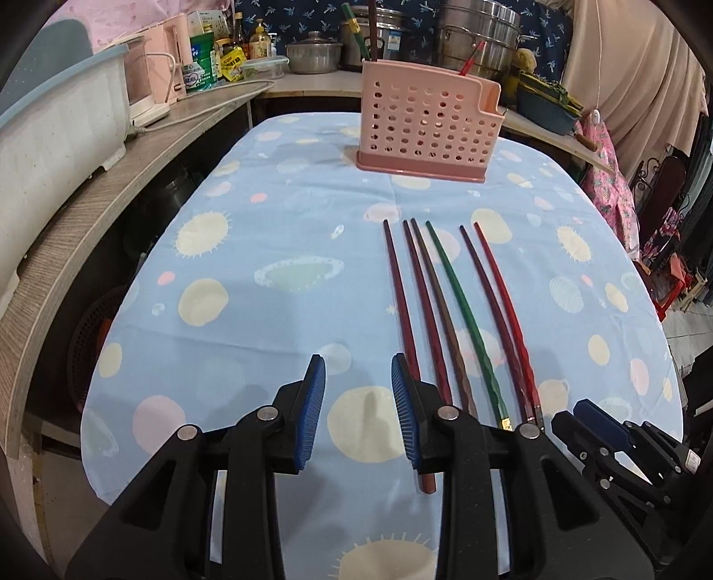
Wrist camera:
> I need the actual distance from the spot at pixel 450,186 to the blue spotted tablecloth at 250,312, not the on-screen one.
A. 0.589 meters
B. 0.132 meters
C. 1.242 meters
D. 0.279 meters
D. 0.279 meters
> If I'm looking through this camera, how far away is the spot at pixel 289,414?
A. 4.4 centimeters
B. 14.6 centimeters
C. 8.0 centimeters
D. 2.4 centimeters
C. 8.0 centimeters
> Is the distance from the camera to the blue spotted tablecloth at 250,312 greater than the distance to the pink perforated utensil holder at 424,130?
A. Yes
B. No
B. No
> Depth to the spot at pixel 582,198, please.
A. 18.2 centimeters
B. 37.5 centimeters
B. 37.5 centimeters
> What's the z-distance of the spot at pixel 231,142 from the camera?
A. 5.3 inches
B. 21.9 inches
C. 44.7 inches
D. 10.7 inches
B. 21.9 inches
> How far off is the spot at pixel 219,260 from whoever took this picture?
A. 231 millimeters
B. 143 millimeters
A. 231 millimeters
